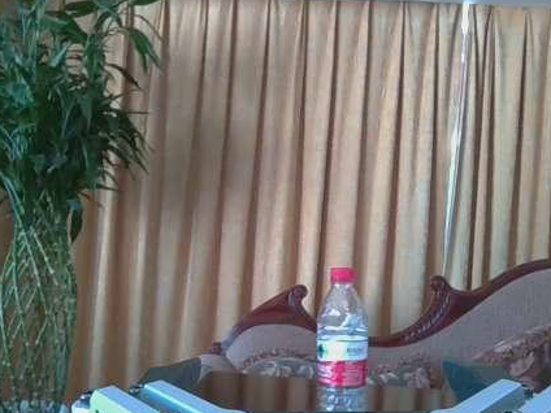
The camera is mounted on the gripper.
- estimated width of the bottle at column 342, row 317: 2.4 inches.
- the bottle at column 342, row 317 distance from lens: 25.2 inches.
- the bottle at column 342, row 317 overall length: 6.0 inches.
